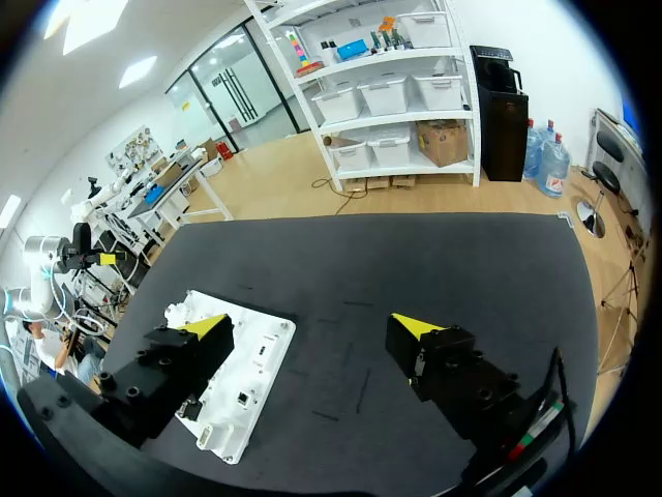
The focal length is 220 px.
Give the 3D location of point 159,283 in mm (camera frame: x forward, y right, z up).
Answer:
(539, -495, -125)

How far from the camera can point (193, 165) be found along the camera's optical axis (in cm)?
156.1

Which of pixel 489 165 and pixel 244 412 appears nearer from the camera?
pixel 244 412

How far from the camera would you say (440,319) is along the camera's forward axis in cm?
22.9

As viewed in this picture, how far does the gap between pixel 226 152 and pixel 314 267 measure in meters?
3.992

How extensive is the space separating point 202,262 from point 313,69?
1.296m

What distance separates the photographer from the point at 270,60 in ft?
7.274

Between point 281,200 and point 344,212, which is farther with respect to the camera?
point 281,200

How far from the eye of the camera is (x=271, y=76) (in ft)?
7.829

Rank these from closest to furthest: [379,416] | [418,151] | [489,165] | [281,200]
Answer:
[379,416], [489,165], [418,151], [281,200]

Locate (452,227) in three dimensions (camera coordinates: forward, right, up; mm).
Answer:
(305, 213, 25)

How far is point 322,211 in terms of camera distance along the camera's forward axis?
5.380 feet

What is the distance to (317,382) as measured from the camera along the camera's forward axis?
0.234 metres

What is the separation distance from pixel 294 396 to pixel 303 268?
0.686 ft

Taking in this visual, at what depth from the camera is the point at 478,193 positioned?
1158 millimetres

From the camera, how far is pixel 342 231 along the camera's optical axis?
397 millimetres

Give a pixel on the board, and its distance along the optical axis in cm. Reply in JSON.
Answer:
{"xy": [243, 373], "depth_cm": 26.8}

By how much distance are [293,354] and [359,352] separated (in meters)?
0.092
